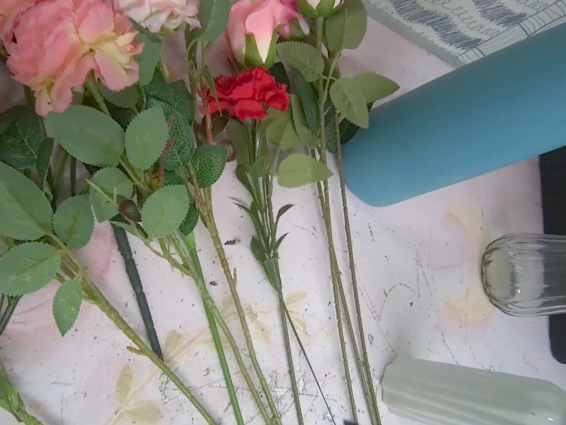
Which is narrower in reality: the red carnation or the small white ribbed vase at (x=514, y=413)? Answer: The red carnation
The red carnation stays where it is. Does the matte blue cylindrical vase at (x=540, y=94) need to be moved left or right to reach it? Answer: Left
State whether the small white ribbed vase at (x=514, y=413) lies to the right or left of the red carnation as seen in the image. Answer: Right
